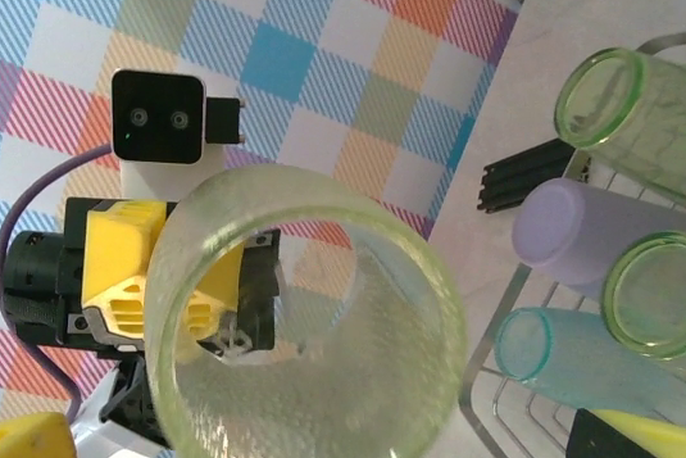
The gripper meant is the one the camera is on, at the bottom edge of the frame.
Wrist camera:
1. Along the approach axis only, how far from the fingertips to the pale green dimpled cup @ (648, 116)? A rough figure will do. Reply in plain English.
The pale green dimpled cup @ (648, 116) lies ahead of the gripper tips, along the gripper axis, by 9 in.
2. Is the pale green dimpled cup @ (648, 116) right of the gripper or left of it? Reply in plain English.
The lateral correction needed for the pale green dimpled cup @ (648, 116) is to the right.
